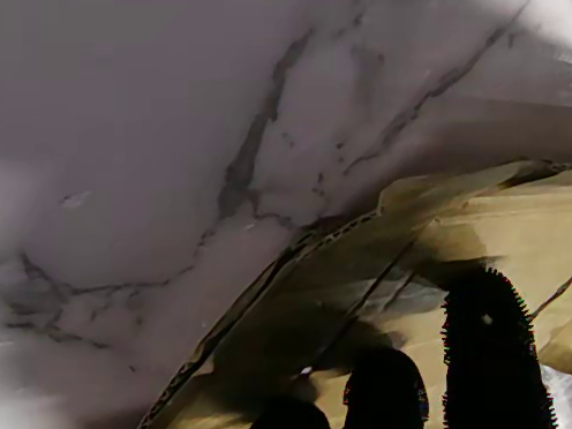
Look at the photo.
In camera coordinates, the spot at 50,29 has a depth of 6.3 cm.
